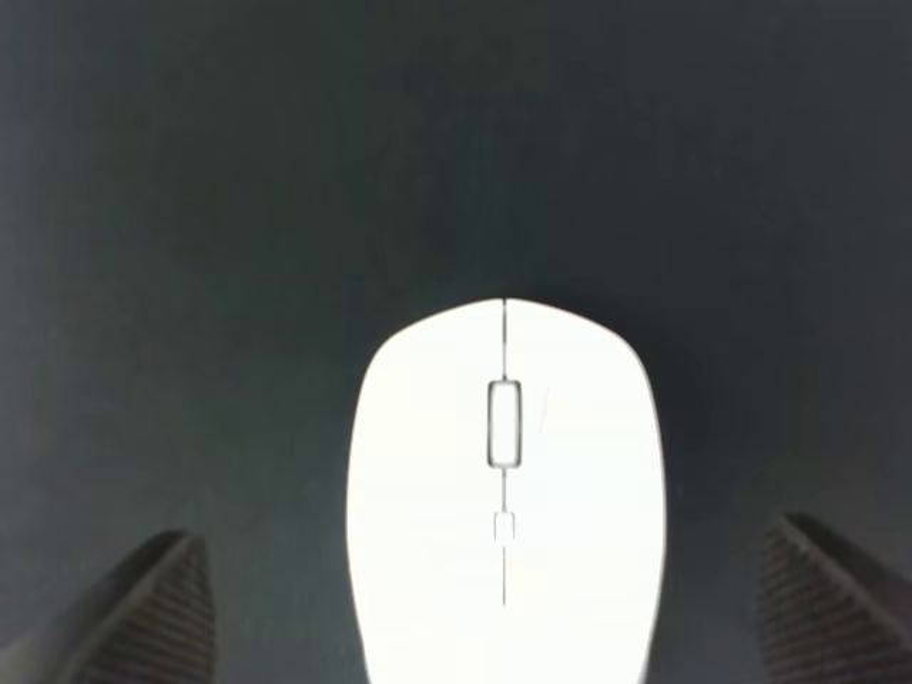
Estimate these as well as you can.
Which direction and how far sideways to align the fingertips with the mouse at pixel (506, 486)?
0.5 cm to the right
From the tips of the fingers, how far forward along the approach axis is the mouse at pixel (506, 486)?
roughly 3.6 cm
